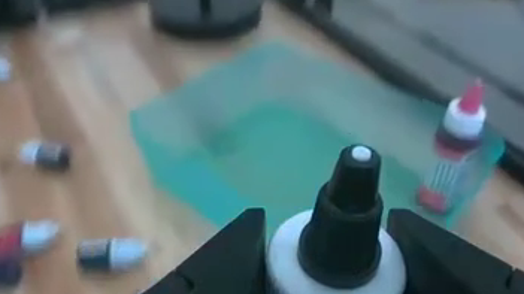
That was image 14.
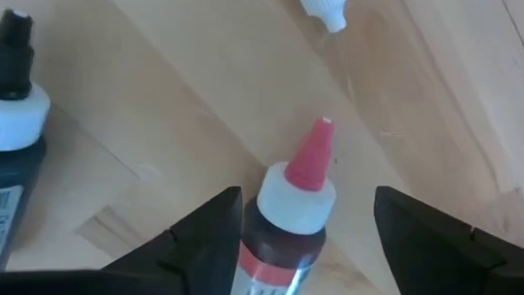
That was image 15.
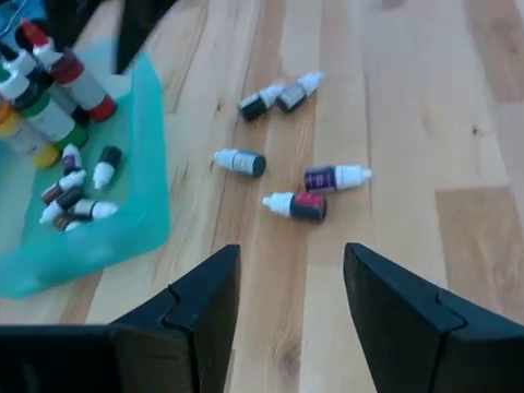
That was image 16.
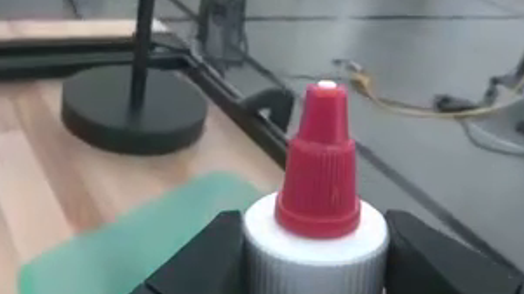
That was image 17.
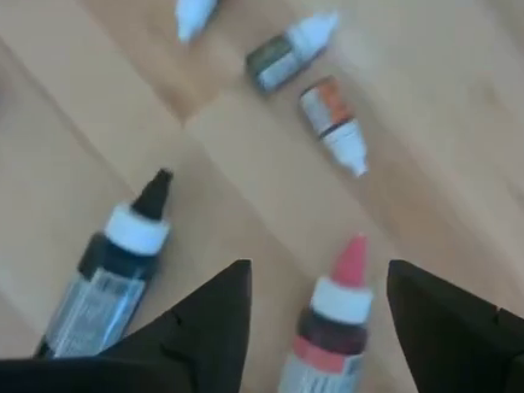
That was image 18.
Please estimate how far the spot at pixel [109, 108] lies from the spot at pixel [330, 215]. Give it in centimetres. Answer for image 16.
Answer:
approximately 30.0 centimetres
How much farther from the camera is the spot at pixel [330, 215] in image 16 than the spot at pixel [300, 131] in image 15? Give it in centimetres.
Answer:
12.6 centimetres
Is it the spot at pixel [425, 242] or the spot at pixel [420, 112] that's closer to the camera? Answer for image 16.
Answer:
the spot at pixel [425, 242]
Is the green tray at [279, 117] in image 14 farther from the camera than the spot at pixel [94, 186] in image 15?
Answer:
yes
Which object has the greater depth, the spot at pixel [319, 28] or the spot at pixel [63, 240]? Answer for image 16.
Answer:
the spot at pixel [319, 28]
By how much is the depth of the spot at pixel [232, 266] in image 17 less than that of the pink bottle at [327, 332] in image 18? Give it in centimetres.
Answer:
9.2 centimetres
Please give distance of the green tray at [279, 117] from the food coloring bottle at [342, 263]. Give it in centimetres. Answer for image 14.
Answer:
approximately 42.3 centimetres
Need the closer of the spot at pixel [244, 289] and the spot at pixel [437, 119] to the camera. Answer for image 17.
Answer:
the spot at pixel [244, 289]
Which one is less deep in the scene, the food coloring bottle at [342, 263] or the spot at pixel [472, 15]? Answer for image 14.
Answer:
the food coloring bottle at [342, 263]
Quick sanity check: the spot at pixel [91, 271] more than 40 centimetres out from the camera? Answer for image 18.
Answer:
no
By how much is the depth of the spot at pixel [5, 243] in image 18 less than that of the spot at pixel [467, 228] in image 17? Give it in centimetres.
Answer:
189.1 centimetres
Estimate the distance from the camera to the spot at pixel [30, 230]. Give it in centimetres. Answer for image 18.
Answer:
approximately 21.7 centimetres
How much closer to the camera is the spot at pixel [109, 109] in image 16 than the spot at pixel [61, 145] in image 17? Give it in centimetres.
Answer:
12.9 centimetres
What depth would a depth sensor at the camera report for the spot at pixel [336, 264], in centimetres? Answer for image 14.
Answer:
approximately 8.5 centimetres
